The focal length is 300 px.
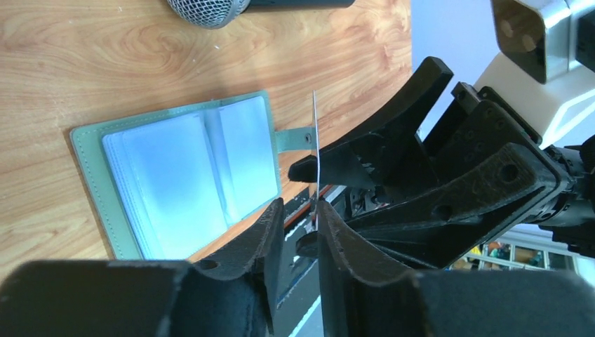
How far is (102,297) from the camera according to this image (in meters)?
0.031

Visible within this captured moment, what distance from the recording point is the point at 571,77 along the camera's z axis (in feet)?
0.447

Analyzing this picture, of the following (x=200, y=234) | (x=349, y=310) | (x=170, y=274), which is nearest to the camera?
(x=170, y=274)

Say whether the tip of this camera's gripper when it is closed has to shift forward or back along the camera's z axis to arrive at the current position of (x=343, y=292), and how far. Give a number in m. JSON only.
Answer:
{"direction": "back", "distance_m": 0.080}

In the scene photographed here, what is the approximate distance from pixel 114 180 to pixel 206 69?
103 mm

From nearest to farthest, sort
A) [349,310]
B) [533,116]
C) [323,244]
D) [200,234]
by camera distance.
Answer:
[349,310] → [323,244] → [533,116] → [200,234]

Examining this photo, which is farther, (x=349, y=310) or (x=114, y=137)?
(x=114, y=137)

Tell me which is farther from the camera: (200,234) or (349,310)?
(200,234)

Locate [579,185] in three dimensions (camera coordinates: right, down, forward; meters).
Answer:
(0.172, 0.009, 0.186)

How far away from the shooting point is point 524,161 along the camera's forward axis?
4.88 inches

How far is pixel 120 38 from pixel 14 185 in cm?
9.6

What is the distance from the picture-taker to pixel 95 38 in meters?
0.165

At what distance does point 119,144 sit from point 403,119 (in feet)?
0.559

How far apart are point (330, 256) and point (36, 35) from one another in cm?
17.3

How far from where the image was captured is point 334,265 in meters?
0.086

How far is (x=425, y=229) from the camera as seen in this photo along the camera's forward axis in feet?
0.531

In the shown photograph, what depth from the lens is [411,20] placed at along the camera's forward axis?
0.610 metres

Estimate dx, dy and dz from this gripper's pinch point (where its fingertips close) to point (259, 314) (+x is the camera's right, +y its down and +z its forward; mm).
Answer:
(-9, 16, -80)

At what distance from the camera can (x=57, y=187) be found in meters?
0.158

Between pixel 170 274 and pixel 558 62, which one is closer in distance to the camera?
pixel 170 274

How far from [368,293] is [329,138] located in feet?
1.141

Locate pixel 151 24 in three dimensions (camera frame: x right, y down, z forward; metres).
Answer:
(-0.095, -0.092, 0.189)

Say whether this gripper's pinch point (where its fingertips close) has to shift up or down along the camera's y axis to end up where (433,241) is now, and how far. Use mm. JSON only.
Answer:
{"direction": "down", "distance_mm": 22}

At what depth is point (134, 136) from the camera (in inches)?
7.03

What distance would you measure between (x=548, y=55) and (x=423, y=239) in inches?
4.07

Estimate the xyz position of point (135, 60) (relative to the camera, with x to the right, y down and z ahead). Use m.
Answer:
(-0.102, -0.068, 0.184)

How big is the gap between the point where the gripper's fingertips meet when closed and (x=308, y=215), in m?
0.219
